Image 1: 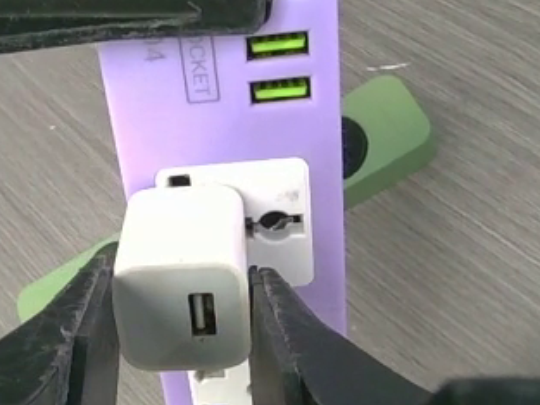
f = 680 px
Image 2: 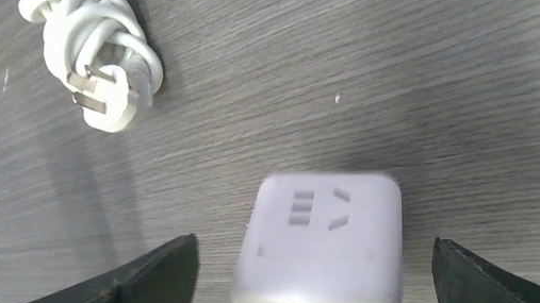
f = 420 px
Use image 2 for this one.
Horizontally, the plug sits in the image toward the left.
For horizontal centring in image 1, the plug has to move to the right.
